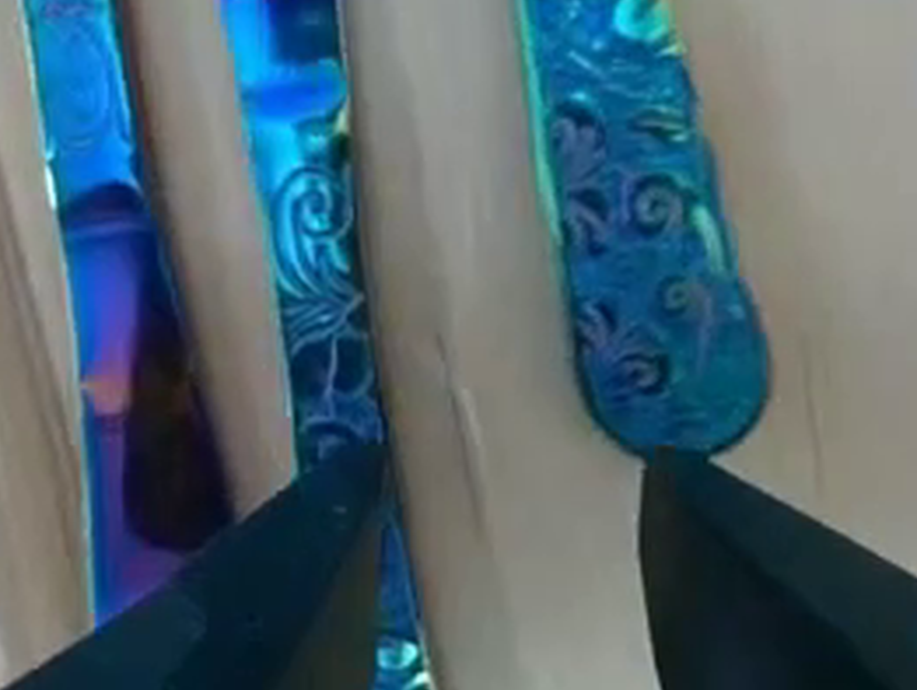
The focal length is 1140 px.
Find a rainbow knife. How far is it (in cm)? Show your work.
Pixel: (670, 345)
Endpoints: (525, 74), (673, 32)
Apparent size = √((673 − 525)² + (74 − 32)²) = 154 px
Real size ≈ 1.5 cm
Depth = focal length × real size / apparent size = 1140 × 1.5 / 154 = 11.1 cm
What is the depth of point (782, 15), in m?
0.11
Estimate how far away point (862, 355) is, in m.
0.11
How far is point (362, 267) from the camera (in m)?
0.12
